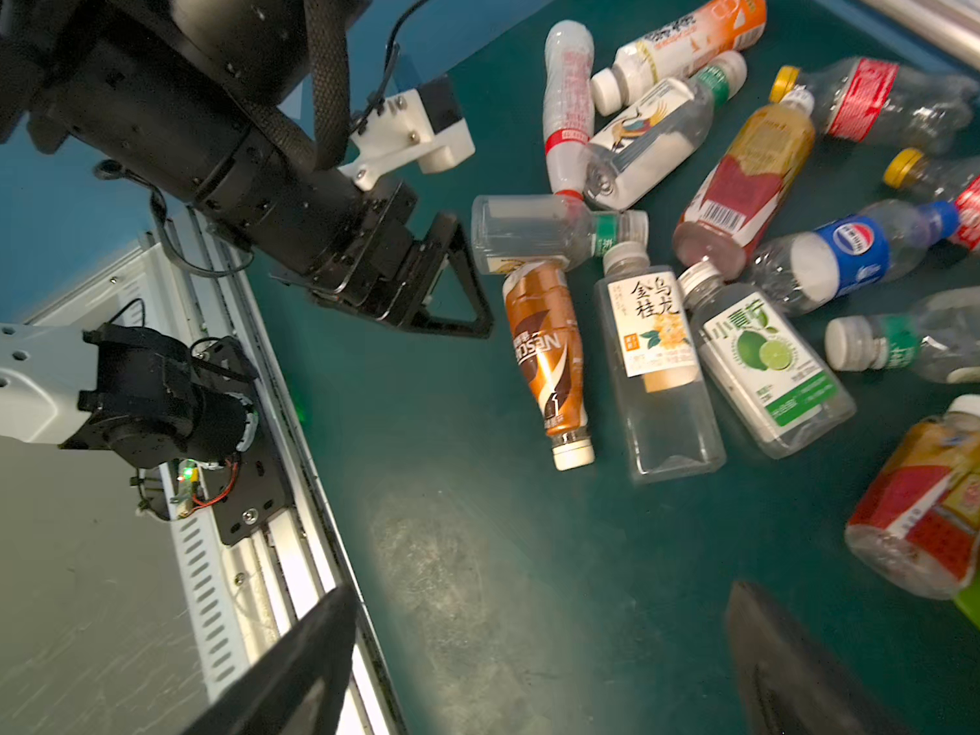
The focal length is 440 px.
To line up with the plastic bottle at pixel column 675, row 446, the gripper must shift right.
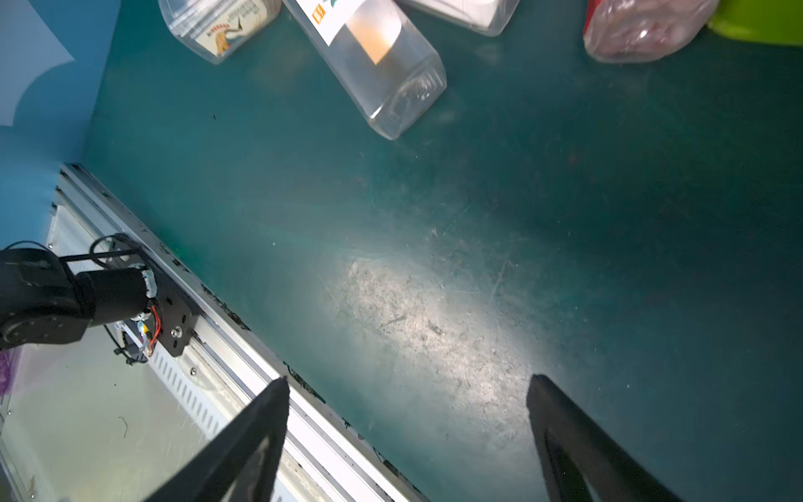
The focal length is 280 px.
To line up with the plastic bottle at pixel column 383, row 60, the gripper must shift left.
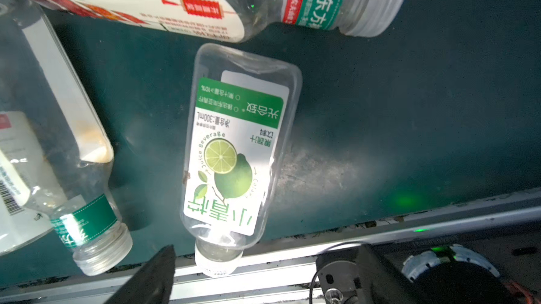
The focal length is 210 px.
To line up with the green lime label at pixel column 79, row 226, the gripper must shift left.
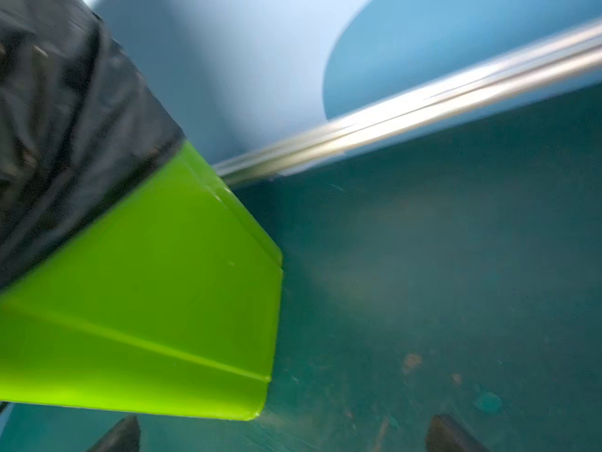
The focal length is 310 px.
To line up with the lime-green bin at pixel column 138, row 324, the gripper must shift left.
